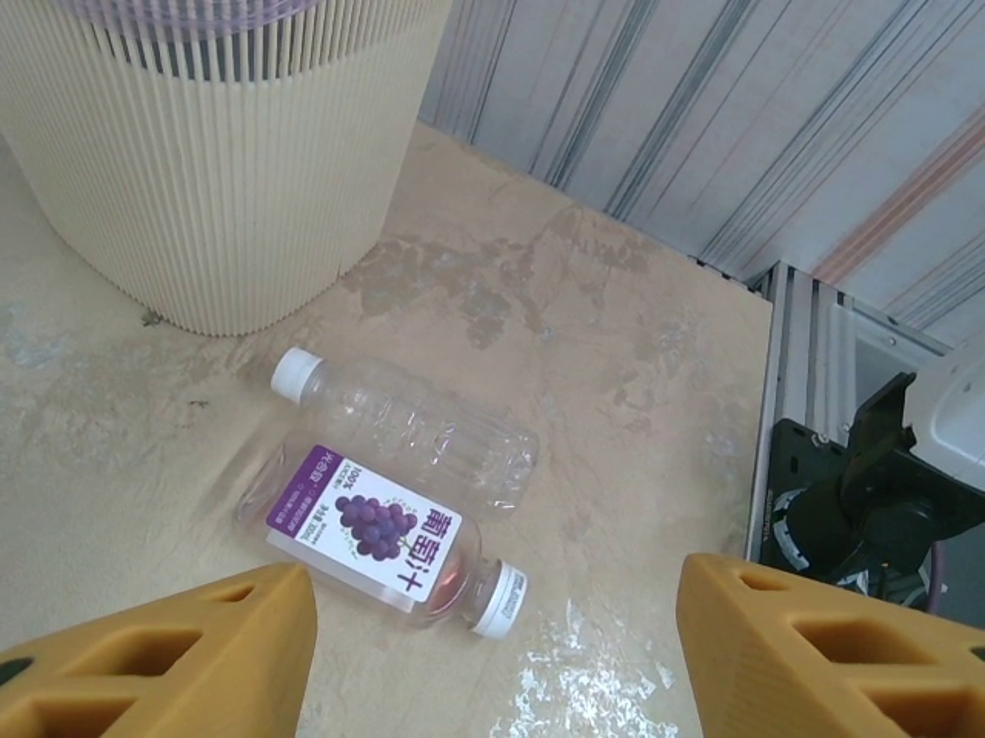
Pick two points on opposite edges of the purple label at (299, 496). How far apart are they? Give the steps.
True size ≈ 4.9 cm
Edge pixels: (278, 530), (329, 451)
Size in pixels = √((329 - 278)² + (530 - 451)²) = 94 px
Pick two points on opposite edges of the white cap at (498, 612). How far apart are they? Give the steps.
True size ≈ 3.8 cm
Edge pixels: (489, 637), (517, 569)
Size in pixels = √((517 - 489)² + (637 - 569)²) = 74 px
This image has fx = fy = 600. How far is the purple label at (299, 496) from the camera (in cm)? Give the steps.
Depth = focal length · true size / size in pixels = 600 · 4.9 / 94 = 31.3 cm
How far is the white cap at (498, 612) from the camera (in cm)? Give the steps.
Depth = focal length · true size / size in pixels = 600 · 3.8 / 74 = 30.8 cm
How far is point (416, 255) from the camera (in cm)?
49.3
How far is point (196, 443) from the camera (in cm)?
35.8
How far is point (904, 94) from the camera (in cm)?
49.0
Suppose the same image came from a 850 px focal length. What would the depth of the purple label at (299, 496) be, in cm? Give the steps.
Depth = focal length · true size / size in pixels = 850 · 4.9 / 94 = 44.3 cm
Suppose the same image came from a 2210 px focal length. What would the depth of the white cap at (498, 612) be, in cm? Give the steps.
Depth = focal length · true size / size in pixels = 2210 · 3.8 / 74 = 113.5 cm
